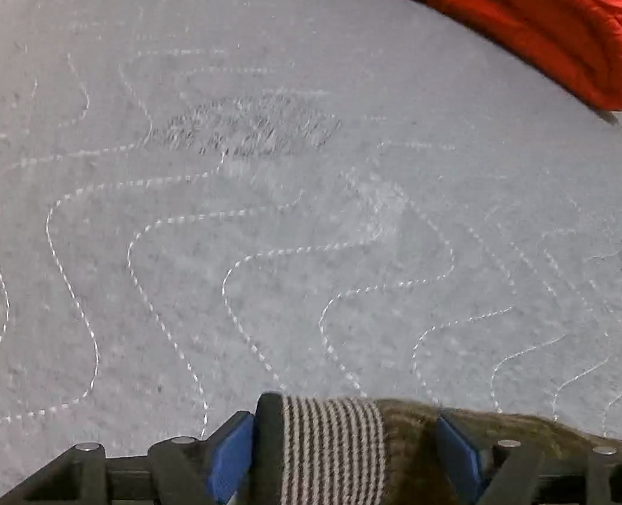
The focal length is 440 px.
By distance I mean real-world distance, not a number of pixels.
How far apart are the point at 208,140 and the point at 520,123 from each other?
0.366 m

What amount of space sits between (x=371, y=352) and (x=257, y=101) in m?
0.199

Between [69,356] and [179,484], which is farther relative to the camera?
[69,356]

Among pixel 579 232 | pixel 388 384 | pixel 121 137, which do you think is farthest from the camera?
pixel 579 232

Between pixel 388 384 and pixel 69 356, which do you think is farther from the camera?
pixel 388 384

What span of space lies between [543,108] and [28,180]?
59.7 cm

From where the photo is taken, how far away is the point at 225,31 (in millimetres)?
364

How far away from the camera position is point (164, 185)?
235 mm

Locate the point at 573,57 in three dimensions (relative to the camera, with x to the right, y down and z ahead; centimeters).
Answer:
(42.8, -35.0, 59.6)

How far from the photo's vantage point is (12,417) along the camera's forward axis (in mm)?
140

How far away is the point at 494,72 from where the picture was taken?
1.760 ft

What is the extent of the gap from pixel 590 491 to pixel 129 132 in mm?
281

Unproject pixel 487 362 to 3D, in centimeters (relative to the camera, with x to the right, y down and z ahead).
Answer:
(10.1, 6.1, 23.1)

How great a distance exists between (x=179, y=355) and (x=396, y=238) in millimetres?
147

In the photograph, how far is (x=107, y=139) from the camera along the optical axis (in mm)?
245

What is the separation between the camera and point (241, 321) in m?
0.201

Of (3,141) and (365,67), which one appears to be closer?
(3,141)

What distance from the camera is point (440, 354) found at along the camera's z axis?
224mm

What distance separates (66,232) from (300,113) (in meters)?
0.185

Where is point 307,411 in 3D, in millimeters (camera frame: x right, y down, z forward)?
(-2, 47, 126)

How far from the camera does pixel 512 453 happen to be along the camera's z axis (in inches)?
3.23

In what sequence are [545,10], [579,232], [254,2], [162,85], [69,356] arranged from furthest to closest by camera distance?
[545,10], [254,2], [579,232], [162,85], [69,356]

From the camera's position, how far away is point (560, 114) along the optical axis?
54.6cm
